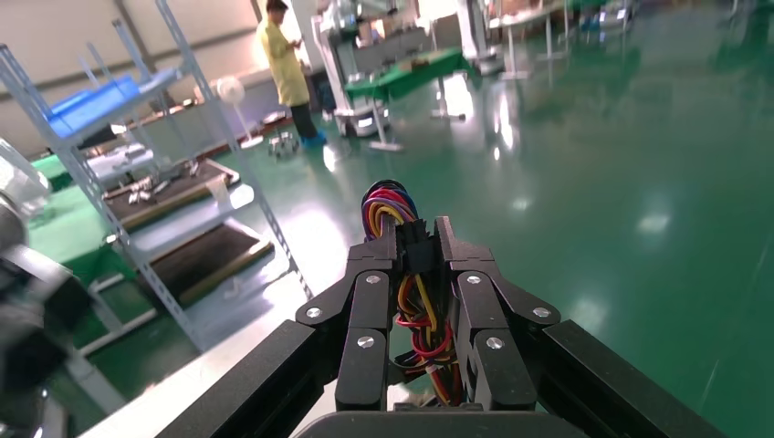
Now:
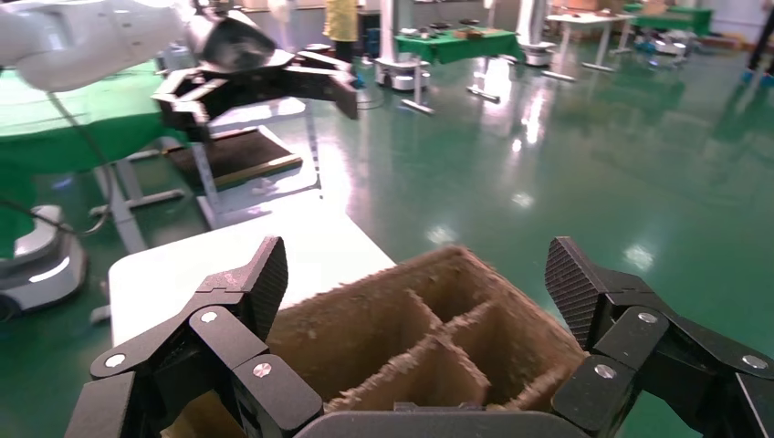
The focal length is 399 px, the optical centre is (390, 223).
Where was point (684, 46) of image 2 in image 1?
[625, 12]
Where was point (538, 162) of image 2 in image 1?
[522, 164]
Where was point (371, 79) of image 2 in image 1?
[334, 133]
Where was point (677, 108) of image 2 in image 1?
[640, 71]
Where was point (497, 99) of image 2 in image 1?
[462, 117]
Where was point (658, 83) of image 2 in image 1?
[613, 54]
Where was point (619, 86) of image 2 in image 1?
[576, 68]
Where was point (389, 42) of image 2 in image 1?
[340, 93]
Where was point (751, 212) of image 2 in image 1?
[756, 155]
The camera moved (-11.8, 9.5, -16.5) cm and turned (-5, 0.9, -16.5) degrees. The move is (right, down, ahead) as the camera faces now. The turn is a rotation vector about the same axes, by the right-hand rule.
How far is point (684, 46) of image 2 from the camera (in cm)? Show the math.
Same point in image 1: (625, 12)
Lens distortion: small
With the camera's turn undone = (625, 12) rotated by (5, -0.9, 16.5) degrees = (683, 47)
Shift in x = 683 - 684 = -1 px, too small to triangulate
Depth ~ 642.5 cm
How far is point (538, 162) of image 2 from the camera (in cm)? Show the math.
Same point in image 1: (522, 164)
Lens distortion: small
With the camera's turn undone = (522, 164) rotated by (5, -0.9, 16.5) degrees = (533, 168)
Shift in y = 168 - 162 = 6 px, too small to triangulate
Depth ~ 312.3 cm
